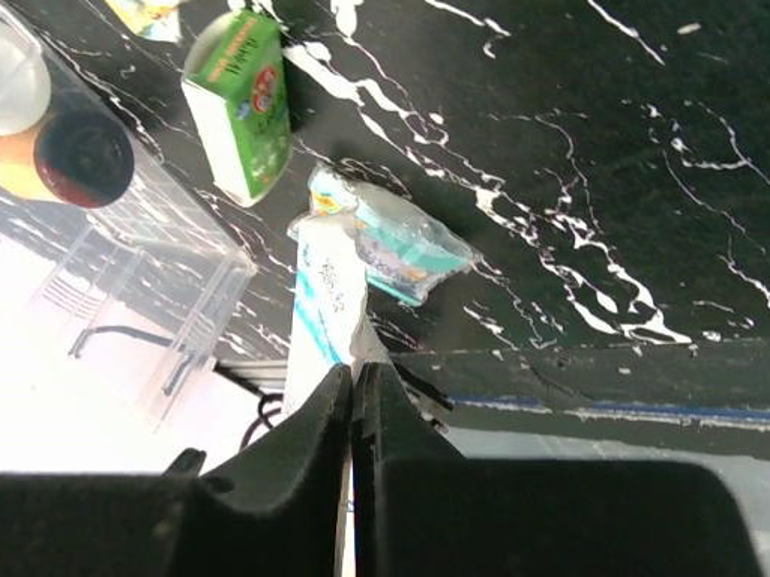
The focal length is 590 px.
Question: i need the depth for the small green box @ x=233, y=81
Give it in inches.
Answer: 6.8 in

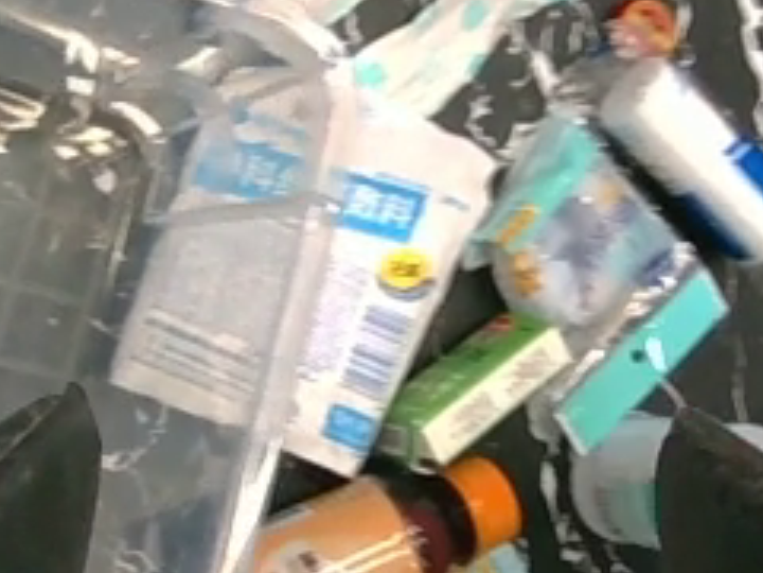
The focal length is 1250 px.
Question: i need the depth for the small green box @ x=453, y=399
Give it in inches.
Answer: 14.7 in

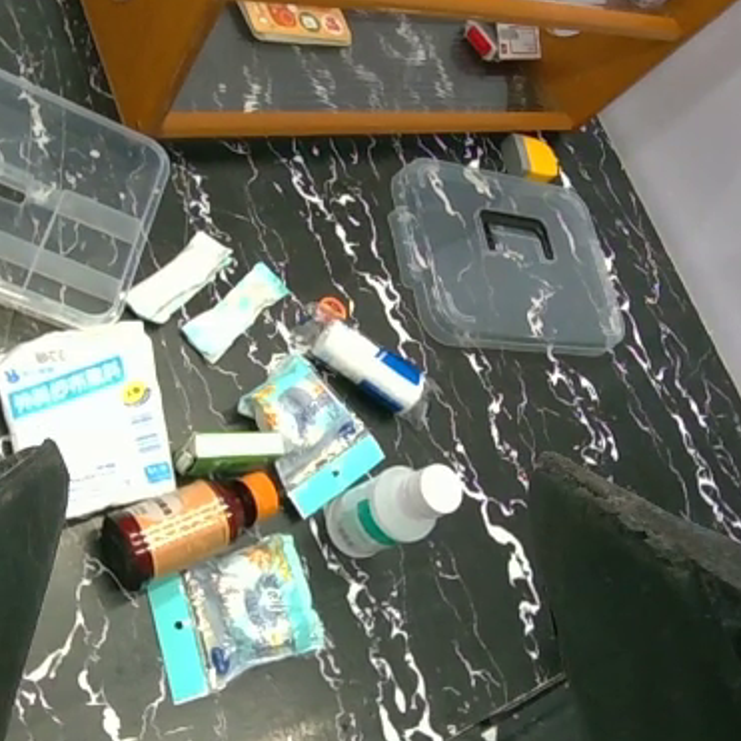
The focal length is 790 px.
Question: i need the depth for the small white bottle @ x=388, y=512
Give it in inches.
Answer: 18.2 in

